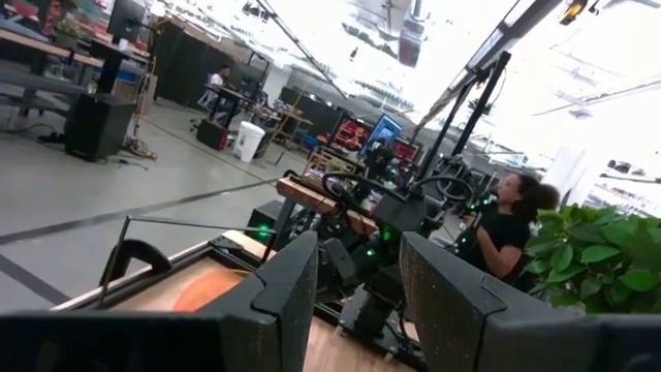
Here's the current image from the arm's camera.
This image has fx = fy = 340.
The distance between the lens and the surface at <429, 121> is 471 centimetres.
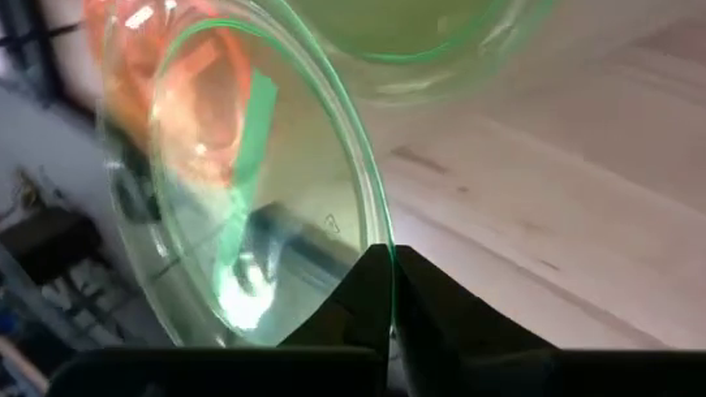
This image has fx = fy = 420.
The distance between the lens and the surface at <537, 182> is 25 centimetres.
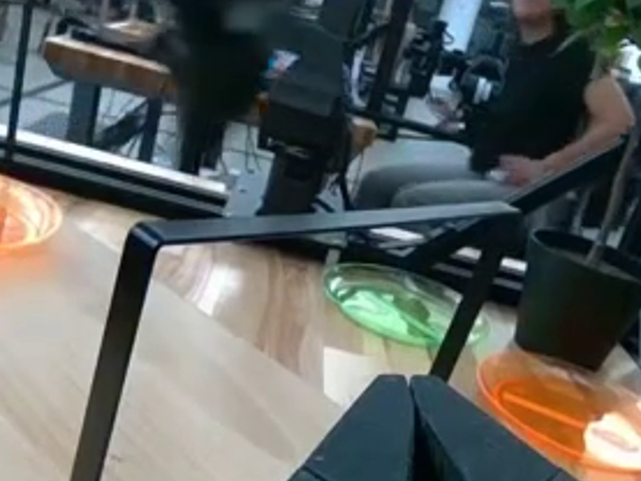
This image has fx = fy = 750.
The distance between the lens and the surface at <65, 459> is 31 centimetres.
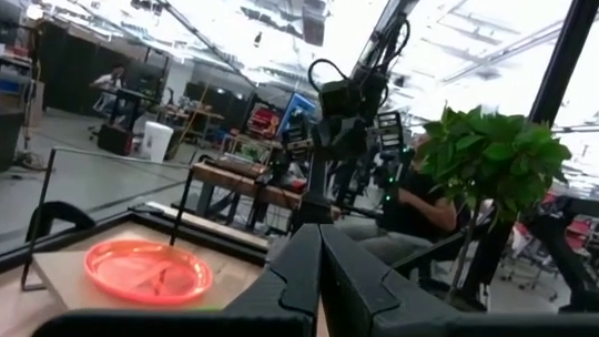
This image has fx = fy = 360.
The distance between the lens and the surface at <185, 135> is 509 centimetres.
